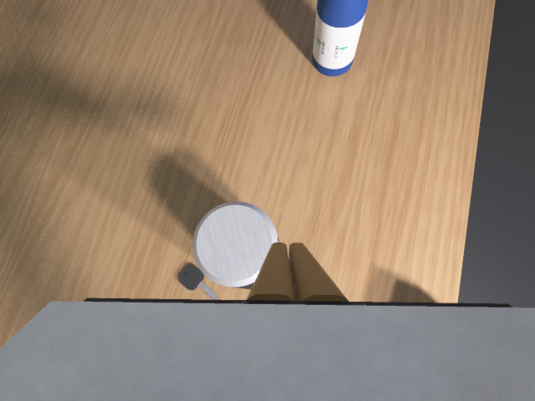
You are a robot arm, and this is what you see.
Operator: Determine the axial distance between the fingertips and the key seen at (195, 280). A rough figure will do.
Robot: ~19 centimetres
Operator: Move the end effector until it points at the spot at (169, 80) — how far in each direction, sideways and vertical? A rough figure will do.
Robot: left: 14 centimetres, up: 9 centimetres
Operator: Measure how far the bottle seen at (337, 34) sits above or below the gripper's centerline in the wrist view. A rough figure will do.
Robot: up: 13 centimetres
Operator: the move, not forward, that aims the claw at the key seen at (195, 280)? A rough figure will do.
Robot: left: 9 centimetres, down: 12 centimetres
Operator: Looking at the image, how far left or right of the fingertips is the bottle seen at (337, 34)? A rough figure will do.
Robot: right: 7 centimetres
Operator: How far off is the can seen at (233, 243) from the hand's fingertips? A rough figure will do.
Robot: ~11 centimetres
